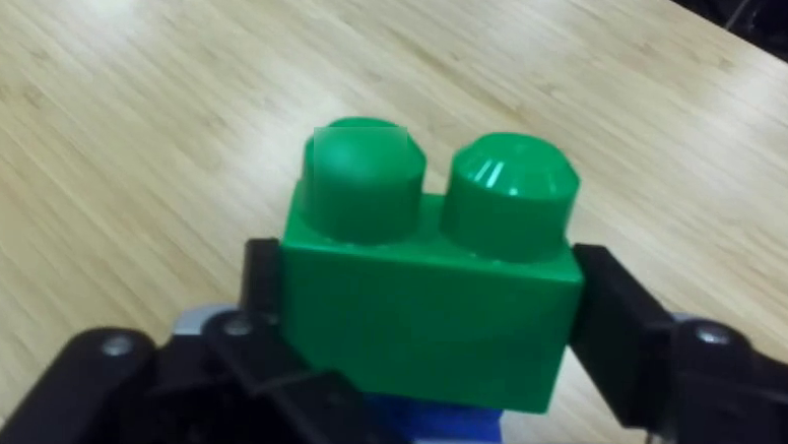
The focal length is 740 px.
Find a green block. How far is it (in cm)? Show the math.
Location: (424, 320)
Edge pixels: (280, 246), (582, 280)
Size in the image = sqrt((582 - 280)**2 + (280 - 246)**2) = 304 px
Real size ~ 6.0 cm
Depth = focal length * real size / size in the image = 740 * 6.0 / 304 = 14.6 cm
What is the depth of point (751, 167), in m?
0.310
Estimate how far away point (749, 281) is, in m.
0.274
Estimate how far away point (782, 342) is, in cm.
25.9
